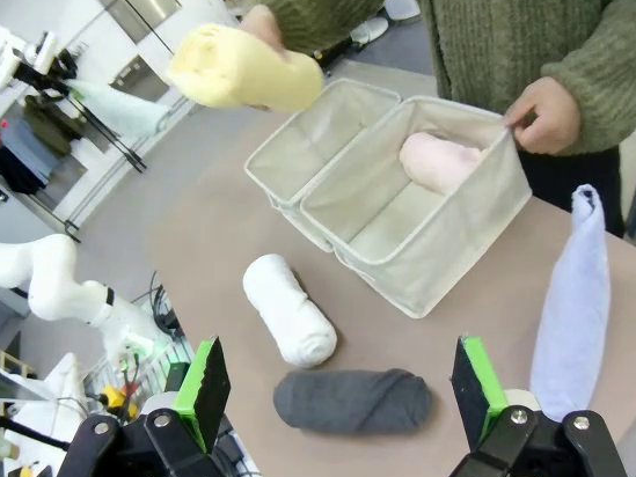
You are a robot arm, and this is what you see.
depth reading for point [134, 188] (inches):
152.6
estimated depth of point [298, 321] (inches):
23.9
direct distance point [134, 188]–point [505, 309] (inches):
156.6
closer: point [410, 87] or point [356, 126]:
point [356, 126]
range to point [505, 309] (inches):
20.7
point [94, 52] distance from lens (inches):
137.3
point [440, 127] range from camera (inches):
26.0
